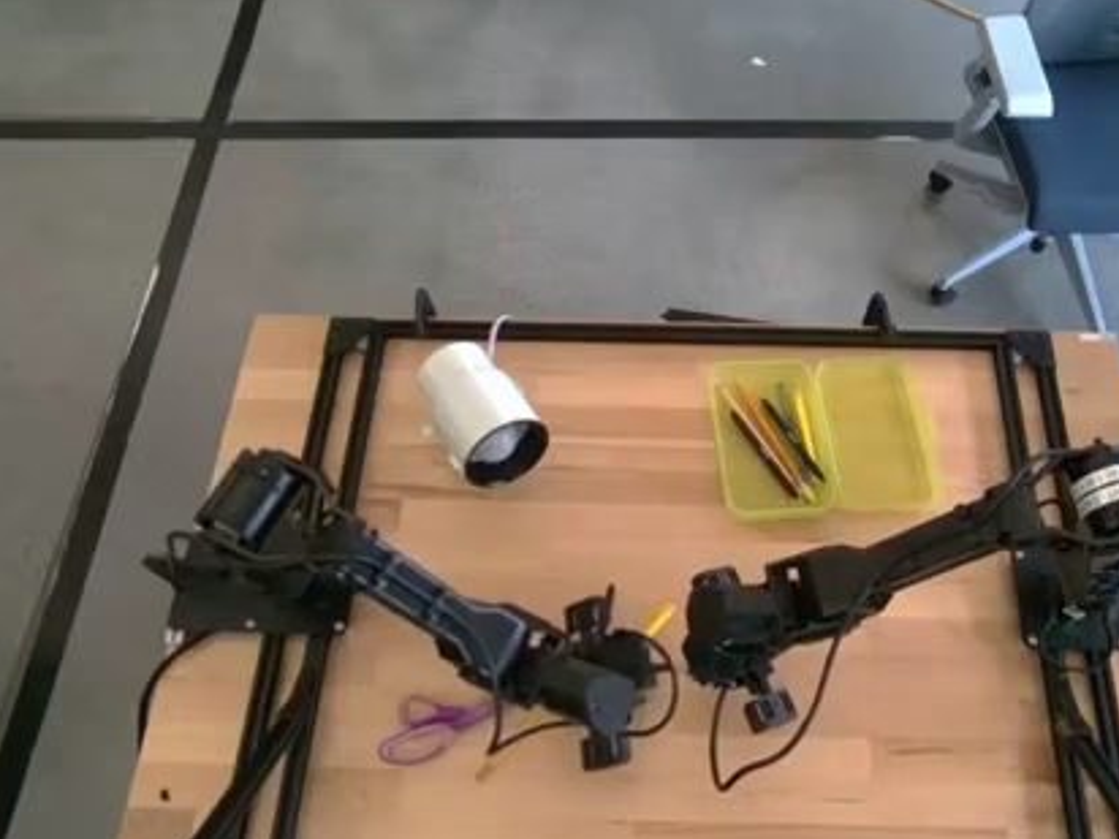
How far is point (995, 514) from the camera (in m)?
0.698
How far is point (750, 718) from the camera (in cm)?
90.5
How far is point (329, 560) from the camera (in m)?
0.678
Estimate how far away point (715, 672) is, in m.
0.874
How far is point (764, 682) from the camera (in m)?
0.925
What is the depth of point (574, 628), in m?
0.965
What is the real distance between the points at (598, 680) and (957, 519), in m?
0.350
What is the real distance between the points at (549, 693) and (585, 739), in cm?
12.9
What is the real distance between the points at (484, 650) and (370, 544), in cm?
15.3
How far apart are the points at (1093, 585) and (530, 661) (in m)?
0.577
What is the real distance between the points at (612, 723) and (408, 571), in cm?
24.0
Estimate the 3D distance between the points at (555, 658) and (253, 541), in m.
0.288
